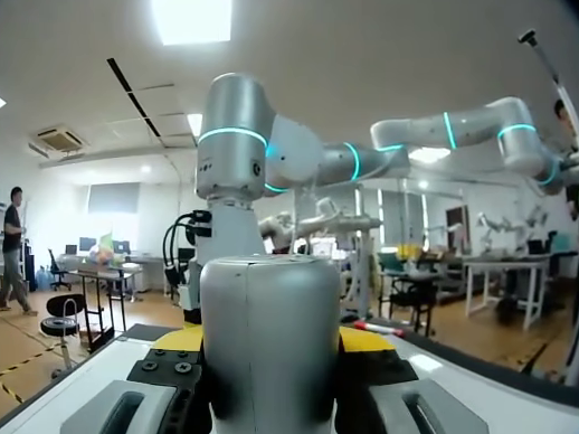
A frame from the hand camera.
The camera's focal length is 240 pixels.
Operator: how far is the surface at (136, 102) from the probe at (269, 376) in real life
Use metres.
Robot: Roughly 3.08 m.
Operator: the probe at (269, 376) further than 0.03 m from cam
(yes/no)
Robot: Yes.
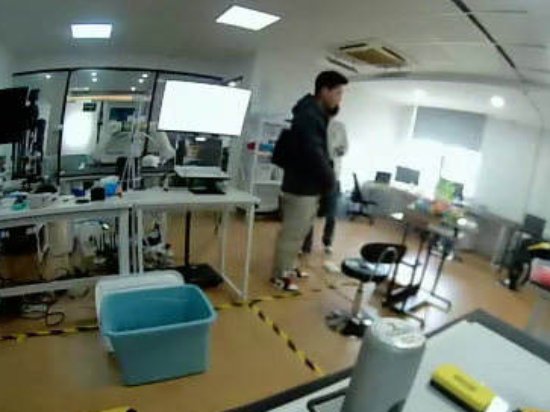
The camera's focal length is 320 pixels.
Operator: how far is the silver can at (378, 373) from the surface at (238, 270) in real life
Use metres.
Robot: Roughly 2.64 m.
Operator: the silver can at (378, 373) further than 0.4 m from cam
(yes/no)
Robot: No.
